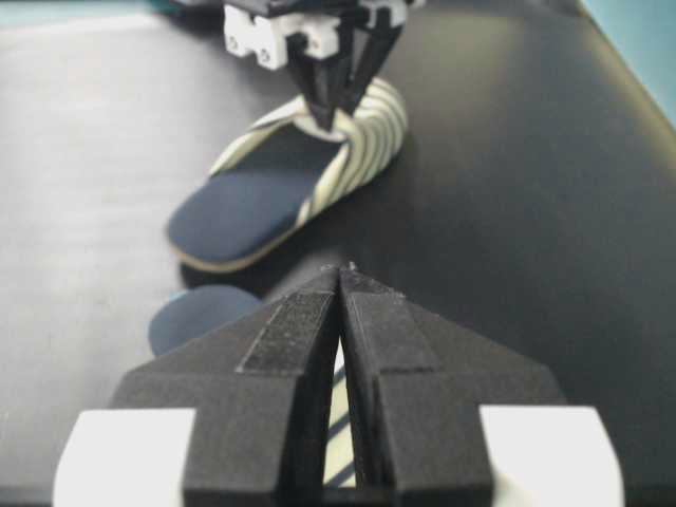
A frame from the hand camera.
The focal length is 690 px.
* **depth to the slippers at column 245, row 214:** 19.7in
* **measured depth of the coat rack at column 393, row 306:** not visible
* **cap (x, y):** not in this picture
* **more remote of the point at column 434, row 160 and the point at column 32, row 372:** the point at column 434, row 160
